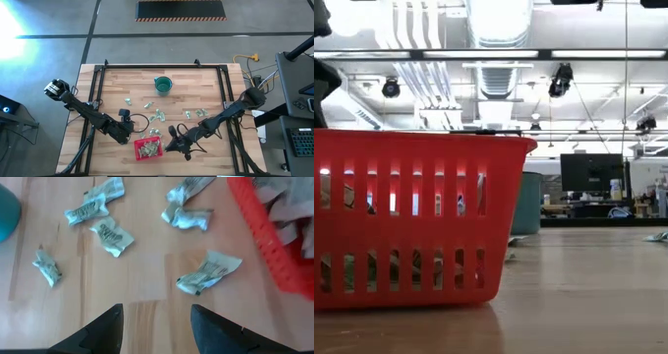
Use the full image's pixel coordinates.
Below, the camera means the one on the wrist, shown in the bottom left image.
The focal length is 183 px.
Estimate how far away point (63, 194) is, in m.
0.266
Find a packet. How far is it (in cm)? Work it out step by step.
Pixel: (206, 271)
Endpoints: (186, 293), (227, 254)
Size in the image = sqrt((227 - 186)**2 + (293 - 254)**2) = 57 px
Real size ~ 5.3 cm
Depth = focal length * real size / size in the image = 183 * 5.3 / 57 = 17.0 cm
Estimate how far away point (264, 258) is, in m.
0.161
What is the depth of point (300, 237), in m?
0.156
